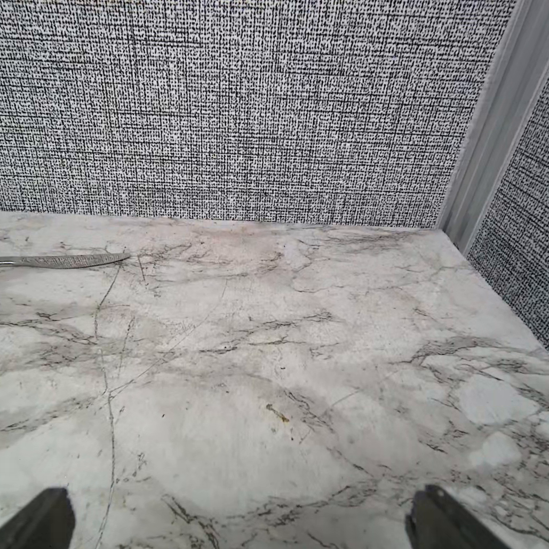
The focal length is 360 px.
Operator: Report the distance the marble lies ahead of the fingertips along the gripper's heading. [inches] Tell me briefly.
Robot: Around 6.0 inches forward.
